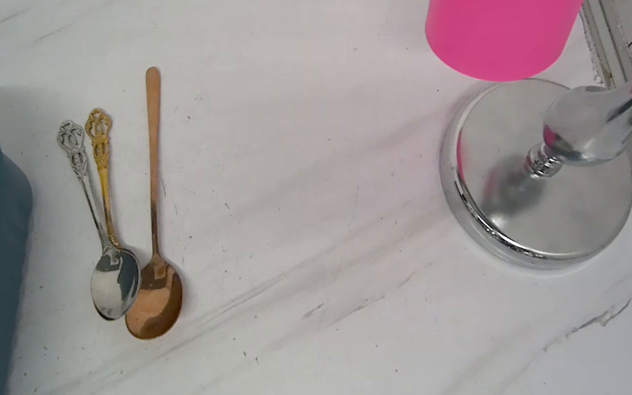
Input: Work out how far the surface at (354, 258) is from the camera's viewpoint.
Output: Approximately 347mm.
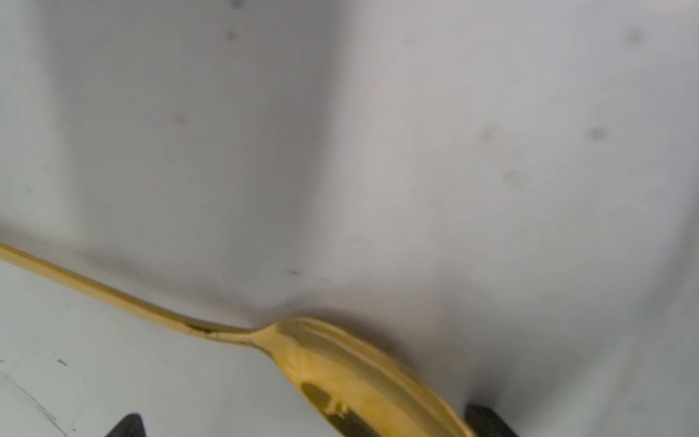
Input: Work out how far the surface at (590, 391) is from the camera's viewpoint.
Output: Approximately 87mm.
